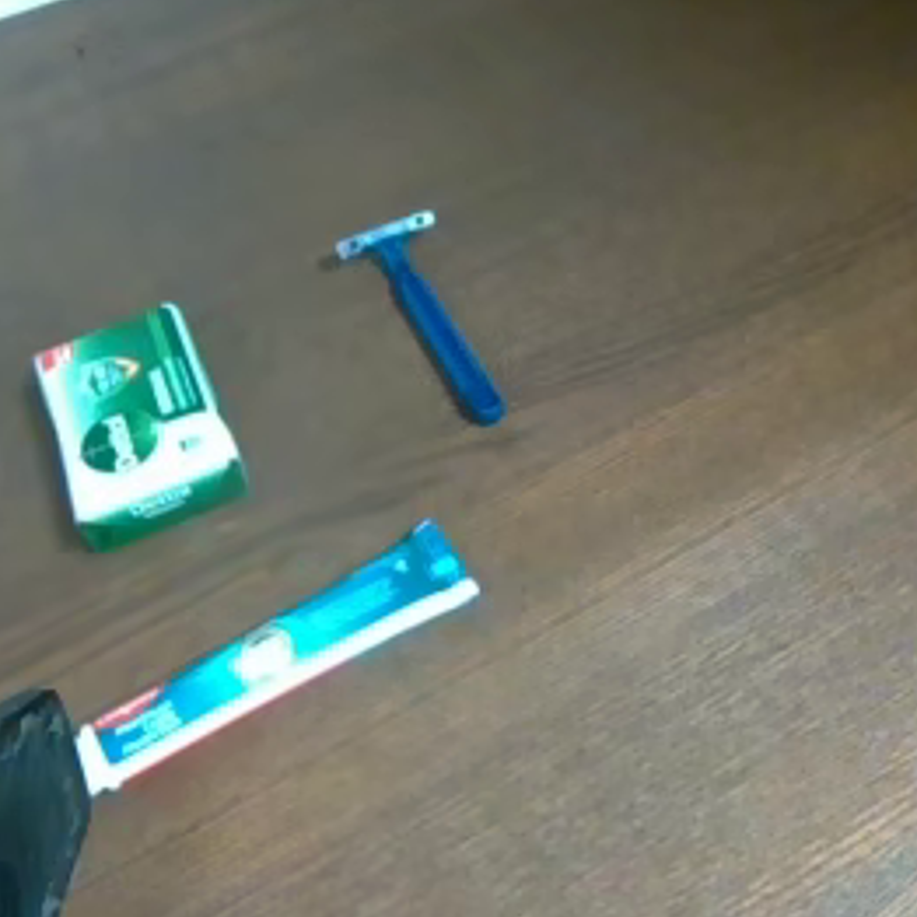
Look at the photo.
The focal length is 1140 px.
Of the toothpaste tube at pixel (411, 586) and the green packet at pixel (148, 449), how many sit further left in the photo than the green packet at pixel (148, 449): none or one?

none

Which side of the green packet at pixel (148, 449) would I tap, left or right as seen in the image, to move it closer to the toothpaste tube?

left

